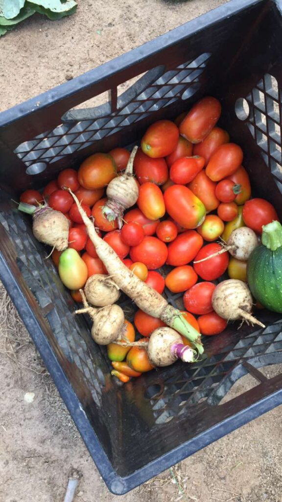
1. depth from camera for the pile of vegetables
About 68.5 cm.
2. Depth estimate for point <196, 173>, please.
About 66.7 cm.
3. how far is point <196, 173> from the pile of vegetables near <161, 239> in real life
About 8.7 cm.
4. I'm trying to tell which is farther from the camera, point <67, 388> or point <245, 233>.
Point <245, 233>.
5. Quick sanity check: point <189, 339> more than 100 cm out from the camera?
No.
